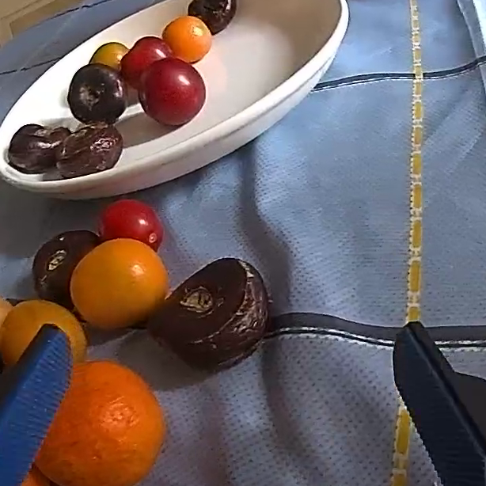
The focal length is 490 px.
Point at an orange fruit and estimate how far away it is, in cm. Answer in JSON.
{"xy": [101, 445], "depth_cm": 12.9}
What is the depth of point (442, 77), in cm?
25.2
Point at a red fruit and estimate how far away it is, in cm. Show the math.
Location: (172, 95)
Opposite edges: (141, 82), (204, 102)
Size in the image = √((204 − 141)² + (102 − 82)²) = 66 px
Real size ≈ 3.9 cm
Depth = focal length × real size ÷ size in the image = 490 × 3.9 ÷ 66 = 29.0 cm
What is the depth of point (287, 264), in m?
0.195
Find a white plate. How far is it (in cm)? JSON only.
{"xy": [277, 48], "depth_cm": 33.1}
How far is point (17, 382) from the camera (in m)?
0.088
